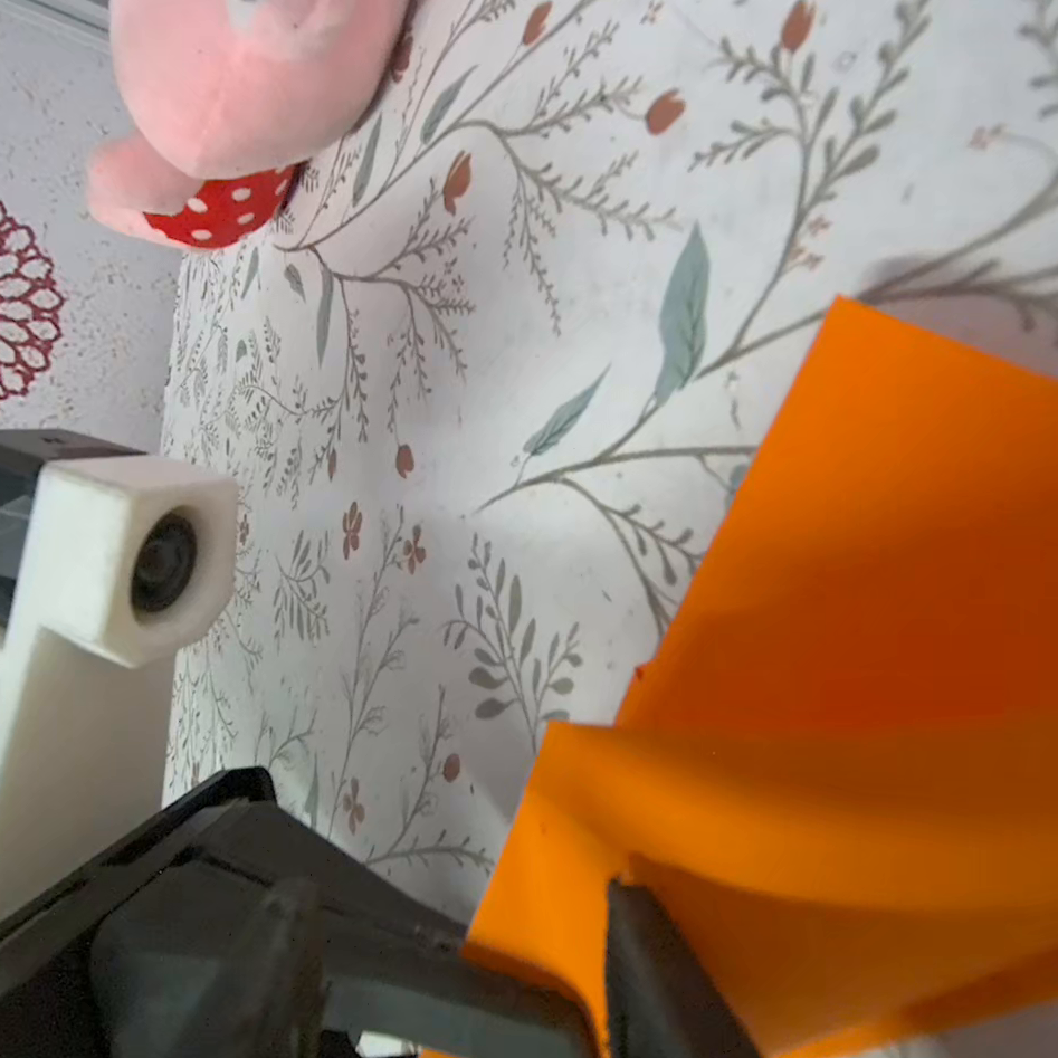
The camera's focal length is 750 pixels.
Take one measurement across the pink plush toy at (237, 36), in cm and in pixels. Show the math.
Actual size: about 8.4 cm
Endpoints: (111, 21), (388, 55)
Size in the image = sqrt((388 - 111)^2 + (55 - 21)^2) = 279 px
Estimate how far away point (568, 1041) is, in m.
0.12
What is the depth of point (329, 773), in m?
0.24
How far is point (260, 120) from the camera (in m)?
0.24
